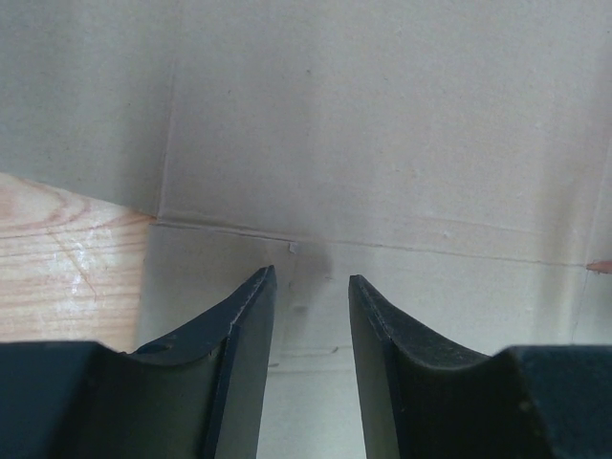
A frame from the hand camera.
closer one (the surface at (189, 134), the surface at (568, 163)): the surface at (189, 134)
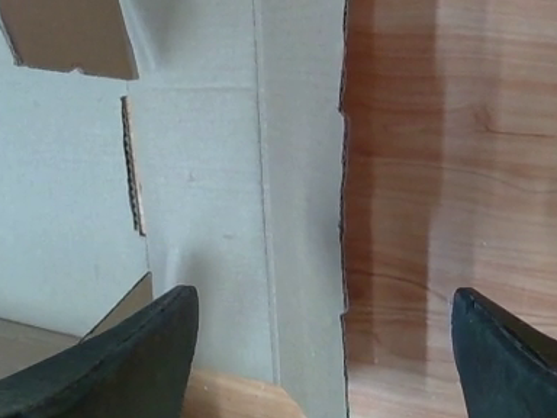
closer one (the surface at (97, 266), the surface at (154, 124)): the surface at (154, 124)
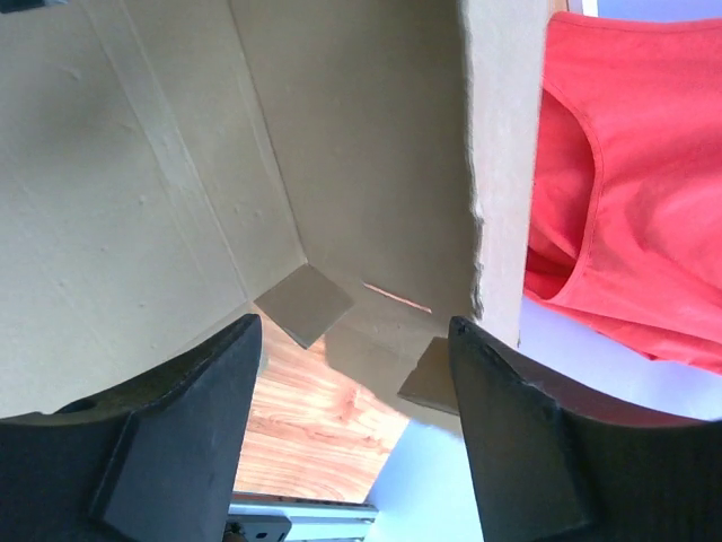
closer one (the surface at (56, 447), the surface at (326, 514)): the surface at (56, 447)
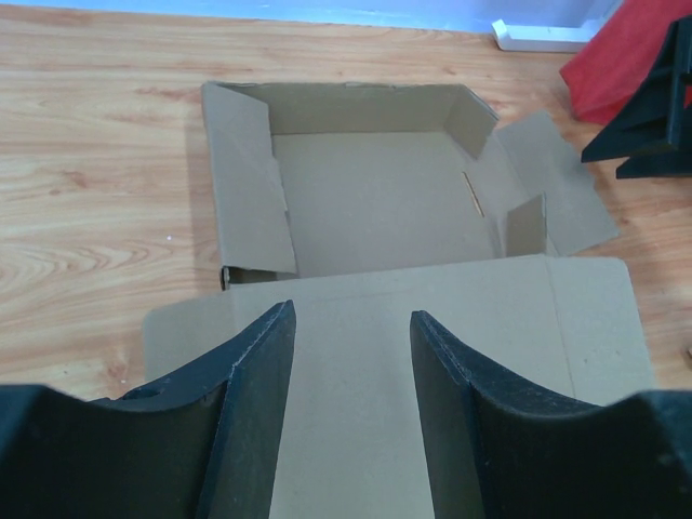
closer one (the surface at (590, 133), the surface at (147, 200)): the surface at (147, 200)
